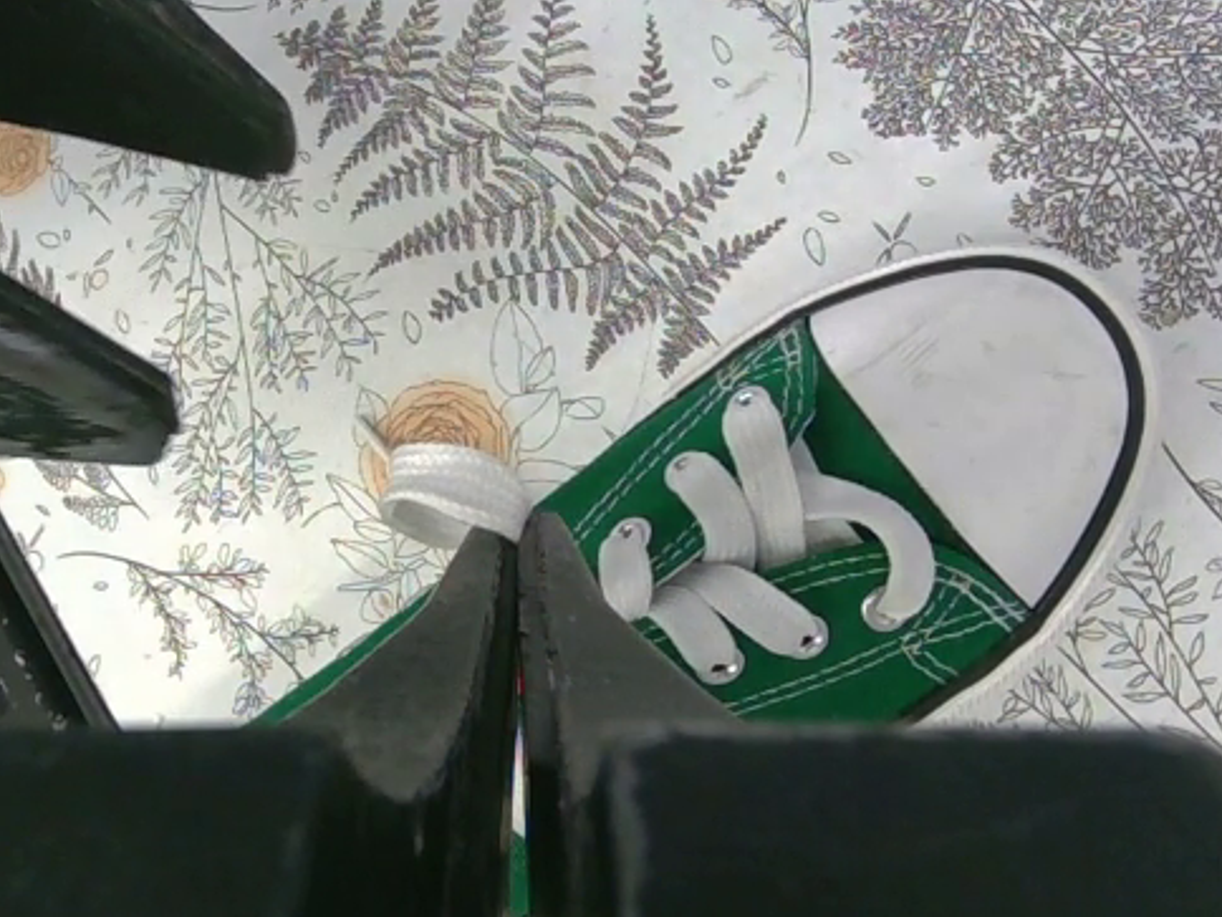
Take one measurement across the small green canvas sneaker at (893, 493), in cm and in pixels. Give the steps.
Physical size: about 8.3 cm
Edges: (768, 330), (1023, 662)
Size in the image = sqrt((1023 - 768)^2 + (662 - 330)^2) = 419 px
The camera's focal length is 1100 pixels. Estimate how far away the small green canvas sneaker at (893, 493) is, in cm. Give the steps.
Distance from the camera = focal length * physical size / size in the image = 1100 * 8.3 / 419 = 21.8 cm
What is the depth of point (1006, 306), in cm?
21.4
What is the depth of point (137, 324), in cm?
31.5
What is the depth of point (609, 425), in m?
0.273
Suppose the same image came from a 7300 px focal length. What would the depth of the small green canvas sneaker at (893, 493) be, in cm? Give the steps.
Distance from the camera = focal length * physical size / size in the image = 7300 * 8.3 / 419 = 144.6 cm
